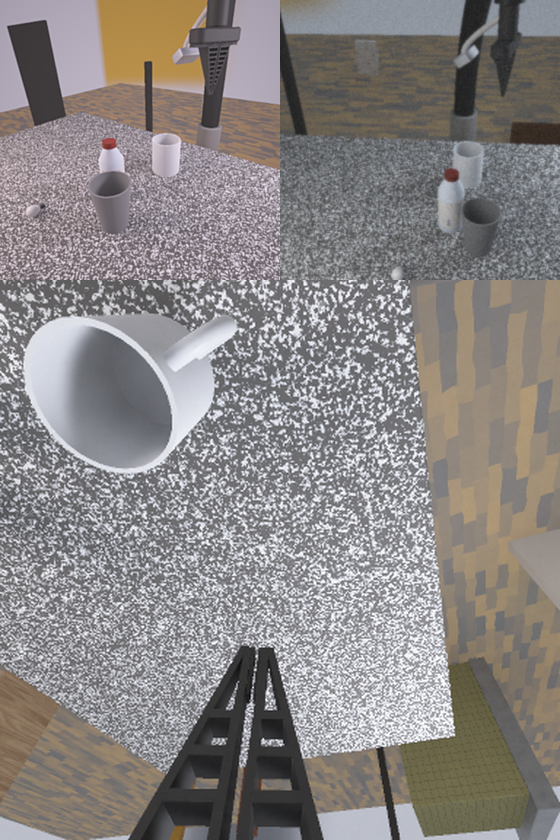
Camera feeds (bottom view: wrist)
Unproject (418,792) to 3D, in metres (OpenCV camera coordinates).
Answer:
(0.683, 1.137, 1.550)

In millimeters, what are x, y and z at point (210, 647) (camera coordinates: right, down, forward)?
(-92, 117, 449)

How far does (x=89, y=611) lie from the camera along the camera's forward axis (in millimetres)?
417

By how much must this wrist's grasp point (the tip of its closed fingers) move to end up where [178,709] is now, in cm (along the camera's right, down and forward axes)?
(-15.8, 21.5, 44.1)

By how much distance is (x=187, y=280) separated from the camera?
0.217 metres

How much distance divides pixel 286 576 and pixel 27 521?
0.261 meters

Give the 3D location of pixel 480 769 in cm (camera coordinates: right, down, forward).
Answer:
(97.8, 101.9, 152.1)

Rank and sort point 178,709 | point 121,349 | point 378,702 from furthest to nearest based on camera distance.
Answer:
point 178,709 > point 378,702 > point 121,349

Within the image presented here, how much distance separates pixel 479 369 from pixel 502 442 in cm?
28.4

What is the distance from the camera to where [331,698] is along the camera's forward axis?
0.516 meters

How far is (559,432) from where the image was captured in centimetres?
110.5

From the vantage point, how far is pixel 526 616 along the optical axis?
167.3 centimetres

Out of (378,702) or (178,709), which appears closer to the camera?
(378,702)

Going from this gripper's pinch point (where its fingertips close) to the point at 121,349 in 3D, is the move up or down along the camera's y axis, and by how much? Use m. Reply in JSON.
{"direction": "up", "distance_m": 0.180}

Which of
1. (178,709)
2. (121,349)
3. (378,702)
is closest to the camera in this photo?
(121,349)

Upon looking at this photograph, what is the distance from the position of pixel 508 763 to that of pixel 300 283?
6.701 feet

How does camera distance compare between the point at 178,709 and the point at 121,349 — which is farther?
the point at 178,709

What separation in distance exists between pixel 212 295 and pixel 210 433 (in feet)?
0.297

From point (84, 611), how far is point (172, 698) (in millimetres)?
208

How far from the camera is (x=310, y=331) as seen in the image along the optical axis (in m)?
0.228

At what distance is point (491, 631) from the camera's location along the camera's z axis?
176.3 centimetres

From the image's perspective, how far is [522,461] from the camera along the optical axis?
1177 mm

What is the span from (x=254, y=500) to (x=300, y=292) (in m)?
0.159

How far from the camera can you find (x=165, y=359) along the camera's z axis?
0.175 metres

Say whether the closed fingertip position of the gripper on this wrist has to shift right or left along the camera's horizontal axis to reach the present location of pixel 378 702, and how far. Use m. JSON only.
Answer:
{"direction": "right", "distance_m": 0.168}
